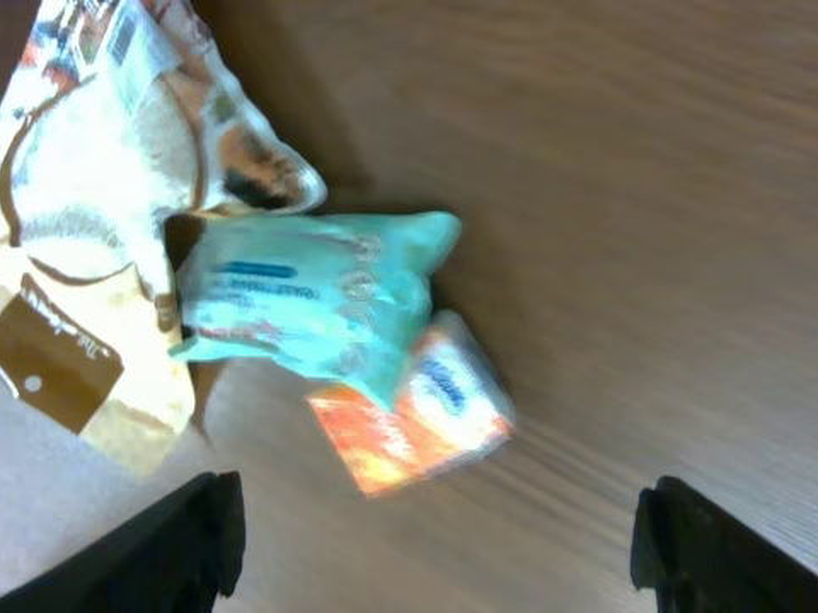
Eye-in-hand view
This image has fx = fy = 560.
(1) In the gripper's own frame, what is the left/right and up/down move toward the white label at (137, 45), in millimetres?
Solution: 129 mm to the left, 75 mm up
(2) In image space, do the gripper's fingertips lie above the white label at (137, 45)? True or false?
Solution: False
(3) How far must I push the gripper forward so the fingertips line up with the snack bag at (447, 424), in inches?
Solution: 4.4 in
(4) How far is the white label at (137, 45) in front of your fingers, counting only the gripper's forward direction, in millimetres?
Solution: 191 mm
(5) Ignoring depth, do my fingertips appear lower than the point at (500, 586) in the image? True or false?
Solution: False
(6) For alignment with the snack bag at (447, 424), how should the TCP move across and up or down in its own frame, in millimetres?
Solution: 6 mm to the right, 65 mm down
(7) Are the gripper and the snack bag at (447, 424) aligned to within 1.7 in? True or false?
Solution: False
